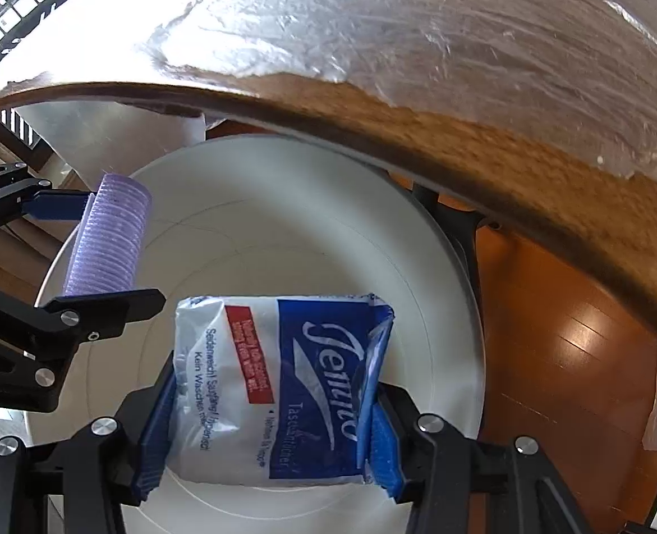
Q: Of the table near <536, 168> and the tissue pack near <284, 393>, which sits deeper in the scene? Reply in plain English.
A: Looks like the tissue pack.
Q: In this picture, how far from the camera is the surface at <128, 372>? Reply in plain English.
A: Looks like 23.5 cm.
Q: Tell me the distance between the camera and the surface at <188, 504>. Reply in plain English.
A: 19.8 cm from the camera.
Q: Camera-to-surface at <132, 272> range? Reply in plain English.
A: It's roughly 12.8 cm from the lens.
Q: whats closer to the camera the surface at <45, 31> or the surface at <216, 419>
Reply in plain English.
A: Should be the surface at <216, 419>.
